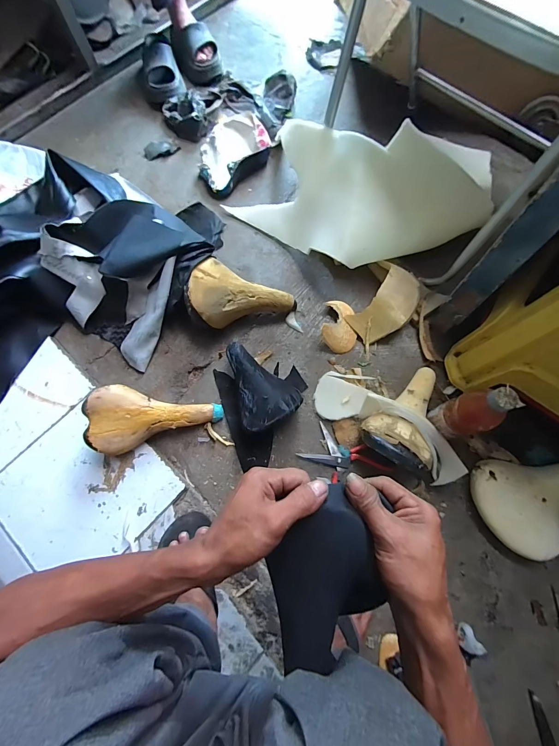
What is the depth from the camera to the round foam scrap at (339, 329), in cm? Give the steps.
Edge pixels: (339, 300), (339, 354)
Physical size across the line of sight ≈ 12.0 cm
Apparent size = 354 - 300 = 54 px
Focal length ≈ 320 px
Distance from the camera = focal length × physical size / apparent size = 320 × 12.0 / 54 = 71.1 cm
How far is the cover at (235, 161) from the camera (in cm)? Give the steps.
Edge pixels: (199, 177), (263, 125)
Physical size across the line of sight ≈ 22.1 cm
Apparent size = √((263 - 199)² + (177 - 125)²) = 82 px
Distance from the camera = focal length × physical size / apparent size = 320 × 22.1 / 82 = 86.2 cm
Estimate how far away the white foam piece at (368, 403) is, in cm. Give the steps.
Edge pixels: (317, 383), (466, 473)
Physical size across the line of sight ≈ 34.1 cm
Apparent size = √((466 - 317)² + (473 - 383)²) = 174 px
Distance from the camera = focal length × physical size / apparent size = 320 × 34.1 / 174 = 62.7 cm
